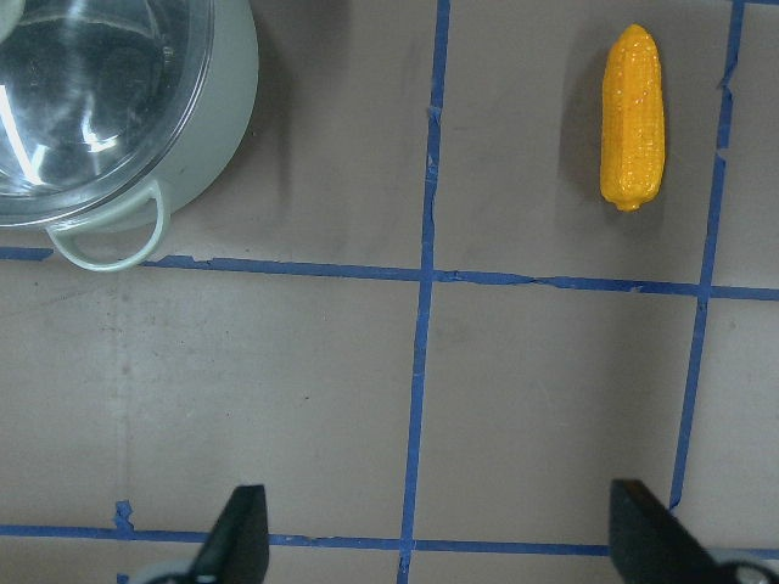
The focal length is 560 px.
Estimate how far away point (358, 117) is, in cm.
44.0
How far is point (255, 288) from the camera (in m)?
0.455
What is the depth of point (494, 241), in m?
0.458
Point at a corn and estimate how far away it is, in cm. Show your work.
Position in the image: (633, 116)
Edges: (632, 24), (632, 211)
Size in pixels = 211 - 24 = 187 px
True size: about 13.8 cm
Depth = focal length * true size / size in pixels = 560 * 13.8 / 187 = 41.3 cm
